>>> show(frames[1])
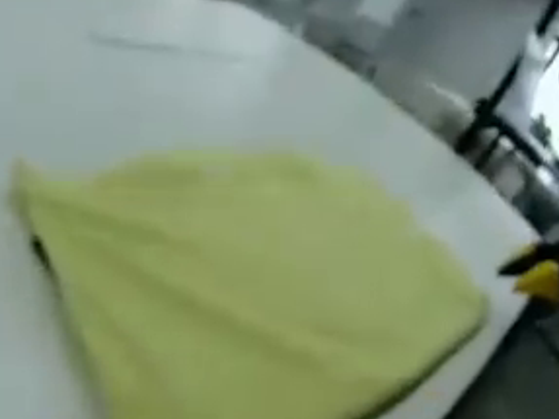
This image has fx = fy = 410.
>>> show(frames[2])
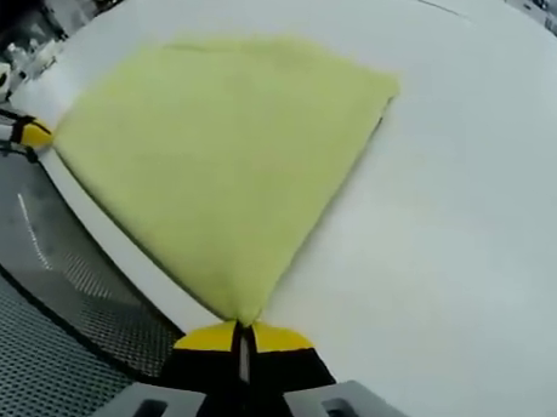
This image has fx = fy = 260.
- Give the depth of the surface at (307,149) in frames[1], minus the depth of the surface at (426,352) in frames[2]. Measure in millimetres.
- 372 mm
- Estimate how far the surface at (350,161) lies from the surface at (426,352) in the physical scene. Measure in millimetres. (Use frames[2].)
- 112 mm
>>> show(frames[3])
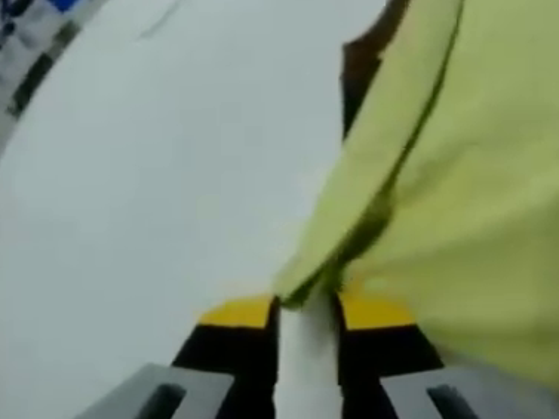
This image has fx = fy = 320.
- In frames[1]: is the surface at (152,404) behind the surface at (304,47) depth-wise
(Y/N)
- N
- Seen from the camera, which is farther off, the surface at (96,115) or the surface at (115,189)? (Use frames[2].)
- the surface at (96,115)
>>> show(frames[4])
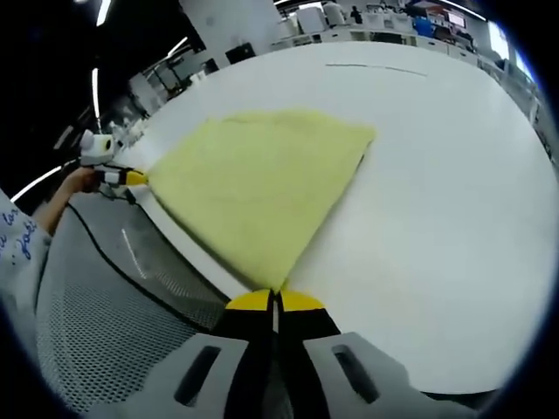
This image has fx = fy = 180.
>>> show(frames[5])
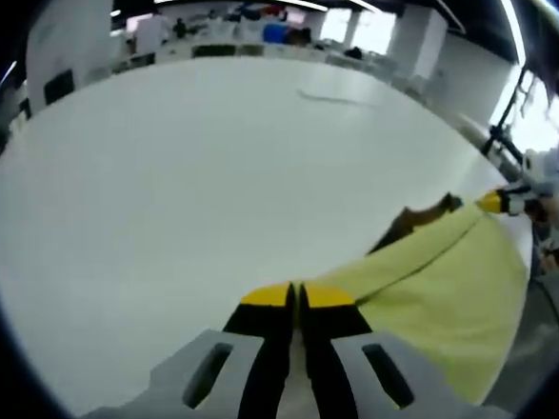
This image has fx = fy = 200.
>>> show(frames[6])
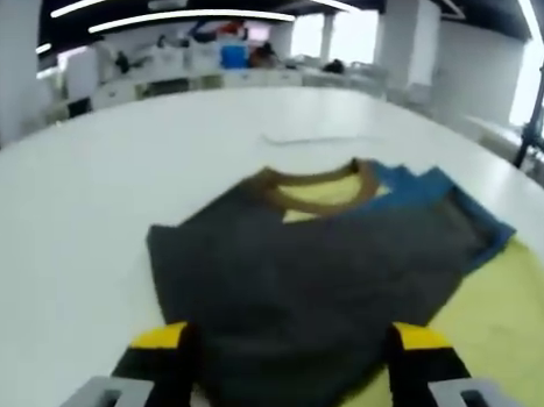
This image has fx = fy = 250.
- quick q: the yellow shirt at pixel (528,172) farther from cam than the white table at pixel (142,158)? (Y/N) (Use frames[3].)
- N
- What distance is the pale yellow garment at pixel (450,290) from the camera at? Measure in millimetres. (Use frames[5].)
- 122 mm
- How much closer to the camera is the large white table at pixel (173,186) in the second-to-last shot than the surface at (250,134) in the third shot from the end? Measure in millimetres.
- 95 mm
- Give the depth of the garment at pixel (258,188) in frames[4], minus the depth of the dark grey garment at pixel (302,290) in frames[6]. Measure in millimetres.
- 48 mm
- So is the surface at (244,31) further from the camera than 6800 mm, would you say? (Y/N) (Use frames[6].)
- N
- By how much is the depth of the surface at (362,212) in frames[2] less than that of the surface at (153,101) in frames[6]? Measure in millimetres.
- 539 mm
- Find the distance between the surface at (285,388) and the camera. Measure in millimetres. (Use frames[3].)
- 130 mm
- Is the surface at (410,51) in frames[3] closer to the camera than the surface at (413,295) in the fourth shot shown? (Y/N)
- N
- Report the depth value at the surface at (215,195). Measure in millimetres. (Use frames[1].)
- 297 mm
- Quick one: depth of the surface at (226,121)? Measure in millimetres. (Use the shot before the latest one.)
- 266 mm
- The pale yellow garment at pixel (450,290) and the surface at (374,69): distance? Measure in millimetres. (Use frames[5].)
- 2816 mm
